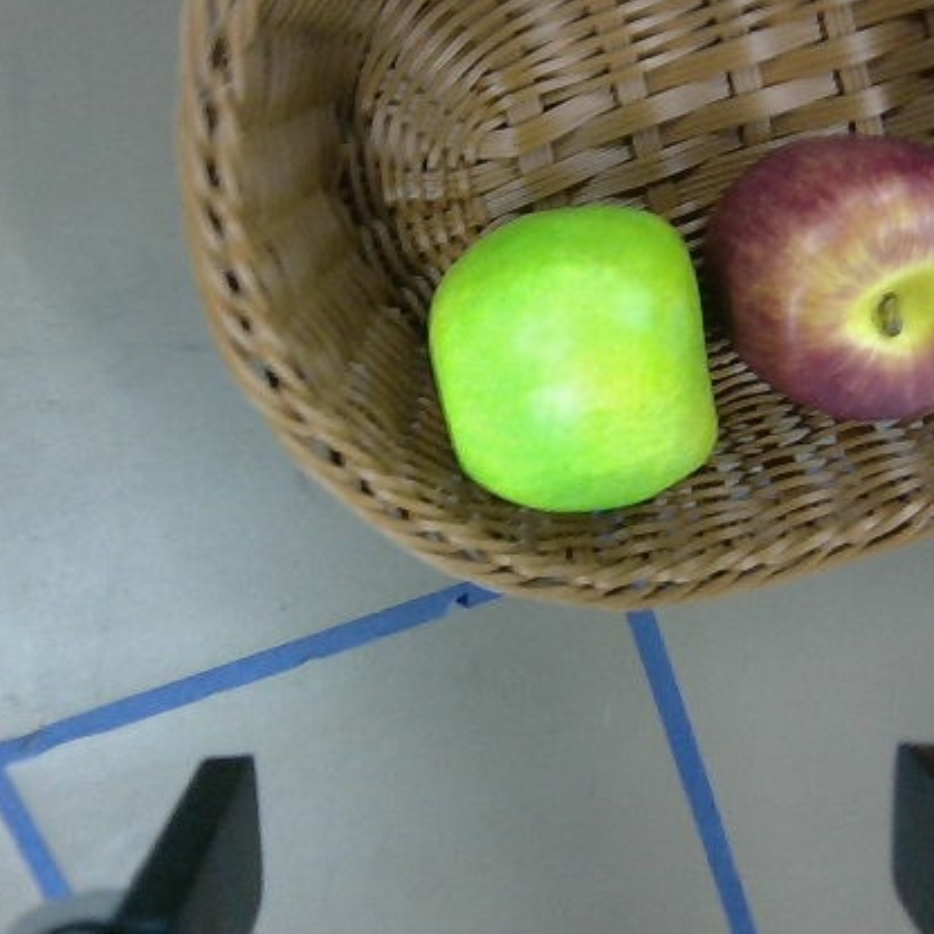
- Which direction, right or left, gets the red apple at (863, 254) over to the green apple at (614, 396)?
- left
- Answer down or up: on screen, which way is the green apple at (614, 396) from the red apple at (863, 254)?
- down
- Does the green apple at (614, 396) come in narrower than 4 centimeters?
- no
